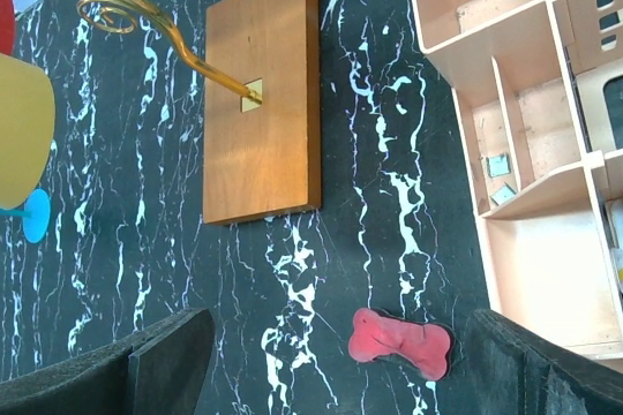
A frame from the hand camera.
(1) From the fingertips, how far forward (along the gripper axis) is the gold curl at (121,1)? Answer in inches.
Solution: 8.2
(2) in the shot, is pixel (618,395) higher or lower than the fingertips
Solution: Lower
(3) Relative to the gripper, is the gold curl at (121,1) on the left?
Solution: Yes
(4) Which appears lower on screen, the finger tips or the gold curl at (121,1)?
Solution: The finger tips
